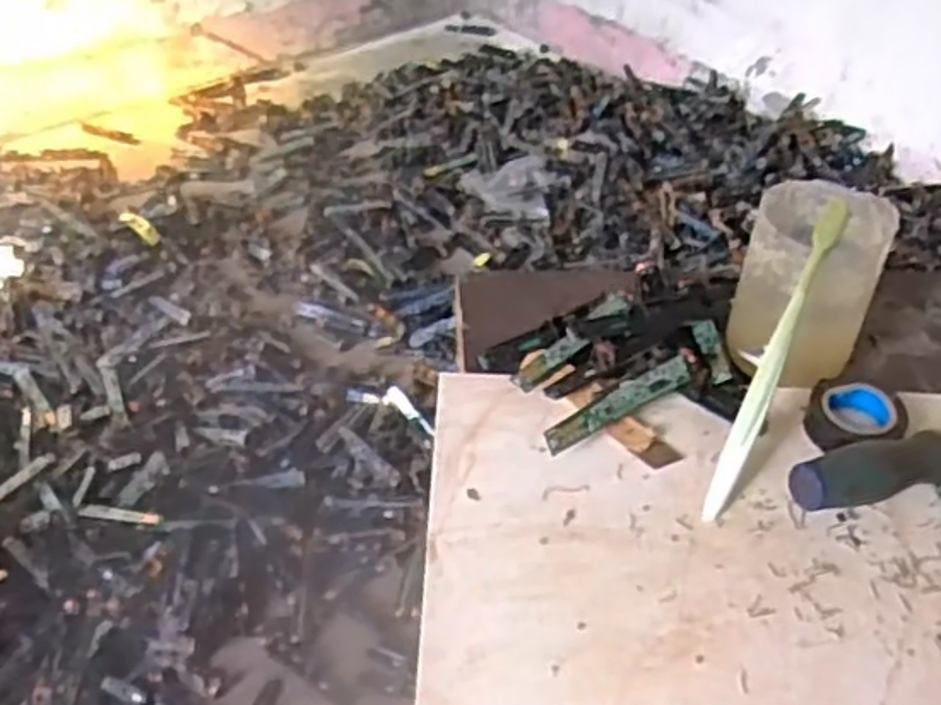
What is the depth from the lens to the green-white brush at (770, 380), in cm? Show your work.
Edge pixels: (839, 200), (707, 521)
True size across the line of sight: about 18.6 cm
Size in pixels = sqrt((839 - 707)^2 + (521 - 200)^2) = 347 px
Focal length: about 970 px
Depth = focal length * true size / size in pixels = 970 * 18.6 / 347 = 52.0 cm
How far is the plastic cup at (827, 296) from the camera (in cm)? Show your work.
Edge pixels: (839, 184), (781, 385)
True size across the line of sight: about 12.4 cm
Size in pixels = sqrt((839 - 781)^2 + (385 - 184)^2) = 209 px
Depth = focal length * true size / size in pixels = 970 * 12.4 / 209 = 57.6 cm
